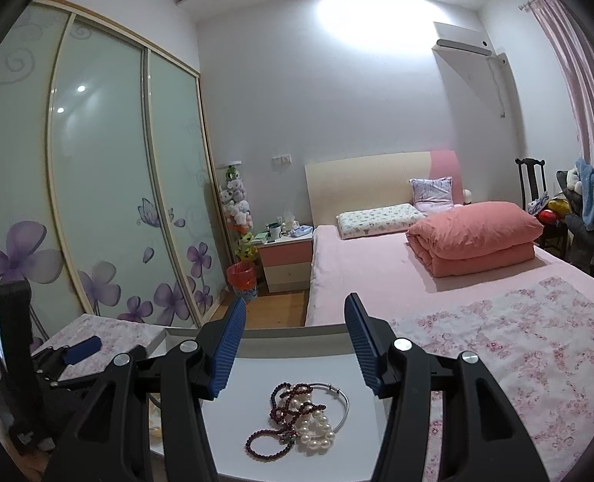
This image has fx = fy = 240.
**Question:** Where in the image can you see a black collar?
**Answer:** No black collar in this image

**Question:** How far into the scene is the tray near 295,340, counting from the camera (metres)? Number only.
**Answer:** 0.29

